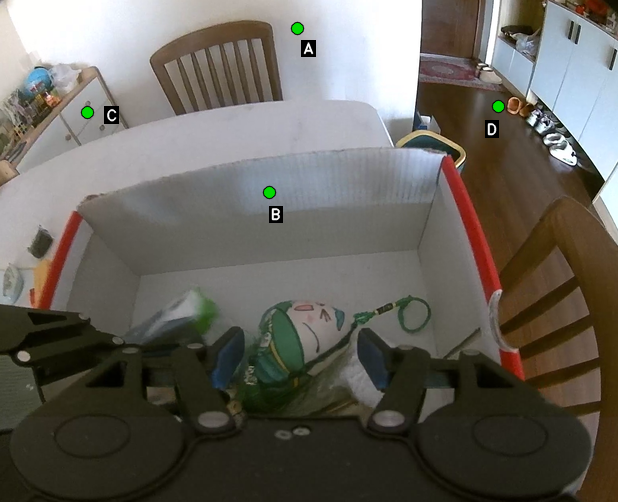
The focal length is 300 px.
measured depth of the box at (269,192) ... 19 centimetres
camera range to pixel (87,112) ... 84 centimetres
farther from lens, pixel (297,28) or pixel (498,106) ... Pixel (498,106)
